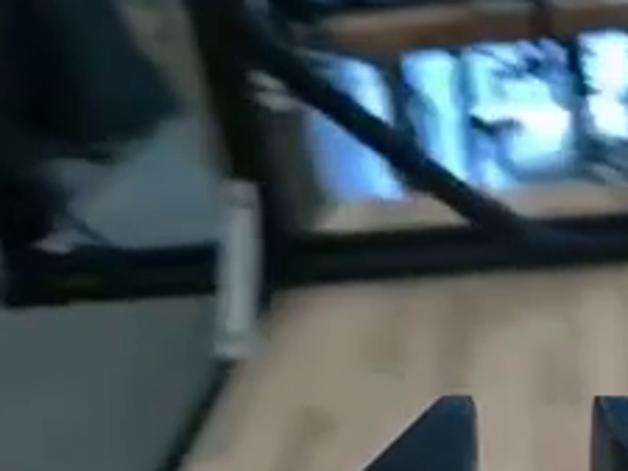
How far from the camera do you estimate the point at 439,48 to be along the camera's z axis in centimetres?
178.0

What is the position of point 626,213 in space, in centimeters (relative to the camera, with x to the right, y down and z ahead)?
(28.2, -2.1, 79.1)

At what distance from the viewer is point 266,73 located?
2.497 feet

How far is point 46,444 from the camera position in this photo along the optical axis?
2232mm

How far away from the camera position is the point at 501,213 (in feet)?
2.545

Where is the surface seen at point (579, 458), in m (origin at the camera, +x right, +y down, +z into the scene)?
(0.165, 0.139, 0.541)

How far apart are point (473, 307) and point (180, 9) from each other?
0.329 meters

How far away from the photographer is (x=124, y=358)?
2.536 m

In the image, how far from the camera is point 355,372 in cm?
68.8

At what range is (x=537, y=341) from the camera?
66.9 centimetres

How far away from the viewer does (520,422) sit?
58.6 centimetres

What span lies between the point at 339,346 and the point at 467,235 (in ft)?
0.566

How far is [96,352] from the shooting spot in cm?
260.6

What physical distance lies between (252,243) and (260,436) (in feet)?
0.641

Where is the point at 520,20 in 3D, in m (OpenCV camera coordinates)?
(0.386, -0.399, 1.670)

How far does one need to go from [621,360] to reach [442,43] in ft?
4.051

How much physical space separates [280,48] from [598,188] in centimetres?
34.9
